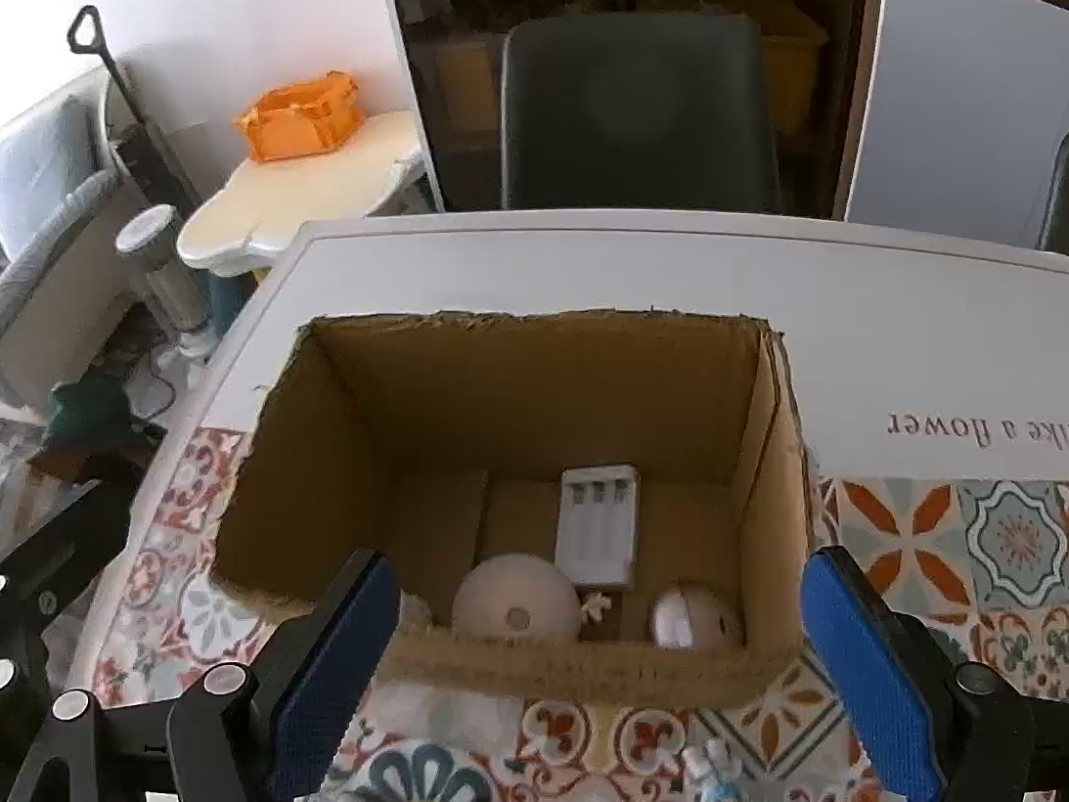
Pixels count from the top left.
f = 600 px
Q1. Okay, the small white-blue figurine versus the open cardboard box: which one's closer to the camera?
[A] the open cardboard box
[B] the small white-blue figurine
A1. B

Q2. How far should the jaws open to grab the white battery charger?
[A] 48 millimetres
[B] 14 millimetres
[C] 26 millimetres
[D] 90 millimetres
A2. A

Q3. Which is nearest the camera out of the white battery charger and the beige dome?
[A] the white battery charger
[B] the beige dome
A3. B

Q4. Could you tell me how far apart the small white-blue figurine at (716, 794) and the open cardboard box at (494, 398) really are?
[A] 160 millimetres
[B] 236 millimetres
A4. B

